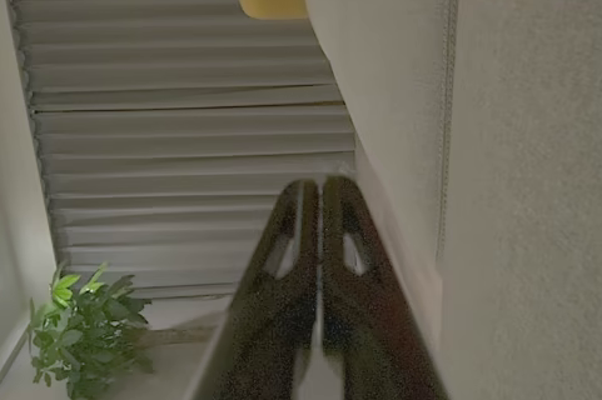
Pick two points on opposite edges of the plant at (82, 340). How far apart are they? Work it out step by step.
Physical size ≈ 70.0 cm
Opposite edges: (35, 381), (134, 297)
Size in the image = √((134 - 35)² + (381 - 297)²) = 130 px
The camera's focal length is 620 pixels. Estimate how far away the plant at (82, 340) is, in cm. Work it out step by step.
Depth = focal length × physical size / size in the image = 620 × 70.0 / 130 = 333.8 cm
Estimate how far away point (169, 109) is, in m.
3.850
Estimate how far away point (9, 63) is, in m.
3.634
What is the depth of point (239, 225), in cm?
413.9
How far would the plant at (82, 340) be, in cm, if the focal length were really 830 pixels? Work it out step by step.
Depth = focal length × physical size / size in the image = 830 × 70.0 / 130 = 446.9 cm
